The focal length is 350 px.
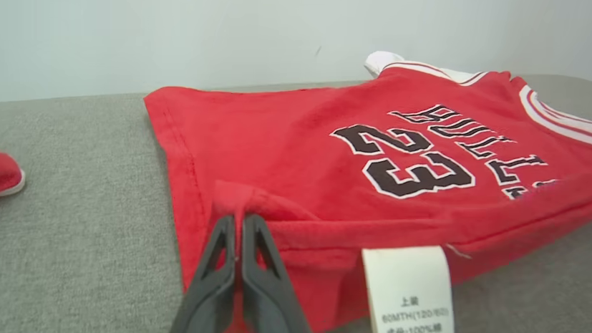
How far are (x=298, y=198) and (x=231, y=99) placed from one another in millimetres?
159

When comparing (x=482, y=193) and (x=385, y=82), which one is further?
(x=385, y=82)

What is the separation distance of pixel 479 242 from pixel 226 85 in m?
0.491

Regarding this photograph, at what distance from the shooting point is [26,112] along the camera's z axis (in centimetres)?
29.4

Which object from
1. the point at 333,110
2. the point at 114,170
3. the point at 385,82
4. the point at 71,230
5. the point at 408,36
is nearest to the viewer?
the point at 71,230

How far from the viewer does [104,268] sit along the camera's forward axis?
155 mm

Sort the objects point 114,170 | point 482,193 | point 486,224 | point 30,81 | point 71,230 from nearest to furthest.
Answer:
point 486,224
point 71,230
point 114,170
point 482,193
point 30,81

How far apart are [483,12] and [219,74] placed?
0.478 m

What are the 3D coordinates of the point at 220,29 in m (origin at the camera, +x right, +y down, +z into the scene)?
(-0.114, -0.202, 0.529)

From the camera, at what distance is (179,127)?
0.876 ft

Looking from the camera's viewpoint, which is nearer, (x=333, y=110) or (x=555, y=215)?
(x=555, y=215)

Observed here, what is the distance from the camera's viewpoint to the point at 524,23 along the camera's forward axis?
2.425 feet

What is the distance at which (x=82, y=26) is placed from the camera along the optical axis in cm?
45.2

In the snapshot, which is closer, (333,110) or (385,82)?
(333,110)

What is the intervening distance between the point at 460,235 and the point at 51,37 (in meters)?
0.535

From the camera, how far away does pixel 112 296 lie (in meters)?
0.144

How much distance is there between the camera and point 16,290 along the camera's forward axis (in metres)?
0.136

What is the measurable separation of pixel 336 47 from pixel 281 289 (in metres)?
0.588

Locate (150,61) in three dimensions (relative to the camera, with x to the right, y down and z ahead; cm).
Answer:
(-21.6, -15.7, 50.8)

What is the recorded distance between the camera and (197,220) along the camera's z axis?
183mm

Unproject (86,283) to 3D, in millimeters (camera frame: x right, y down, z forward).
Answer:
(-101, 55, 146)

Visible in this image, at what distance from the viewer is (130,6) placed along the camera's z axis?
0.467 metres

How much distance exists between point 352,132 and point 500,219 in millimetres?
170
